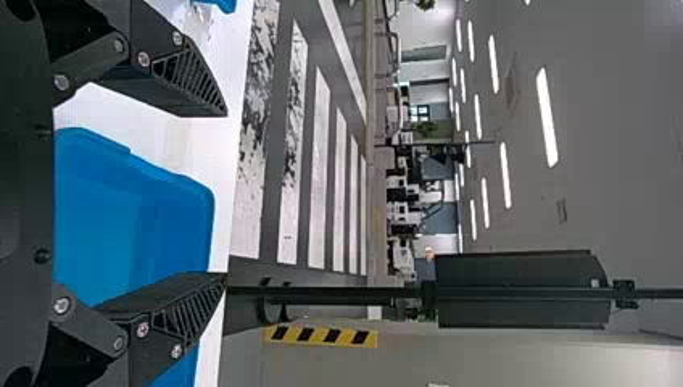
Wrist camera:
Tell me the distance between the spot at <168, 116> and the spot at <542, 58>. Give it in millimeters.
4939 millimeters
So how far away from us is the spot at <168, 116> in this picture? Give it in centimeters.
53.3 centimeters
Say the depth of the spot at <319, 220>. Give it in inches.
150.7 inches
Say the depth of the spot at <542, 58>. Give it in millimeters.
4347 millimeters
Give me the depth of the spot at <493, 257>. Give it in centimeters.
164.7 centimeters
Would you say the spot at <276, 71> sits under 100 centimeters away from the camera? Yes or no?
No
